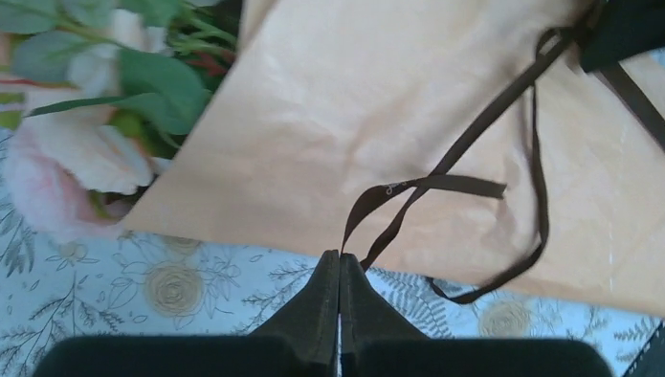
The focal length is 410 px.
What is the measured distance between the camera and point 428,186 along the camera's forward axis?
0.218 m

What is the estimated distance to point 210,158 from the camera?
0.627ft

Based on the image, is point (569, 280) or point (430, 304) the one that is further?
point (430, 304)

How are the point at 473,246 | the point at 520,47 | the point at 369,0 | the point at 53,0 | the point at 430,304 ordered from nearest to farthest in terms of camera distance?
the point at 53,0
the point at 369,0
the point at 520,47
the point at 473,246
the point at 430,304

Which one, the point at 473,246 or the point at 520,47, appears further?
the point at 473,246

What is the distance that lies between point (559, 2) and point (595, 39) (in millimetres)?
28

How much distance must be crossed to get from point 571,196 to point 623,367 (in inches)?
6.74

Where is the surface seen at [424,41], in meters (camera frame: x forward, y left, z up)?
(0.200, -0.045, 0.071)

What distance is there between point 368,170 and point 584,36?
13.9cm

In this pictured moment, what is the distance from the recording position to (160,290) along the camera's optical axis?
0.276m

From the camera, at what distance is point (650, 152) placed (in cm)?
24.6

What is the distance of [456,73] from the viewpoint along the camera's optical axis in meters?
0.209

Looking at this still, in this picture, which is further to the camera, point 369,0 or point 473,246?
point 473,246

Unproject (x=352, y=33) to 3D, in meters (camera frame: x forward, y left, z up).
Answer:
(0.188, -0.009, 0.070)

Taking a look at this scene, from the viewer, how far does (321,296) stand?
0.098 metres

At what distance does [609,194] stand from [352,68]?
0.599 feet

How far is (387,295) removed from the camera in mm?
286

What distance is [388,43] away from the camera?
195mm

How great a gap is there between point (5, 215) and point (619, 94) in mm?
384

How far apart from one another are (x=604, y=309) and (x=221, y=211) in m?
0.289

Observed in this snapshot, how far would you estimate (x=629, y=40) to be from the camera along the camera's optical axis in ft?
0.667

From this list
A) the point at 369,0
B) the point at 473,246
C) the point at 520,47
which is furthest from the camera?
the point at 473,246

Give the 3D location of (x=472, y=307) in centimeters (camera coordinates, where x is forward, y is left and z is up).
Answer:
(29.1, -10.2, -8.7)
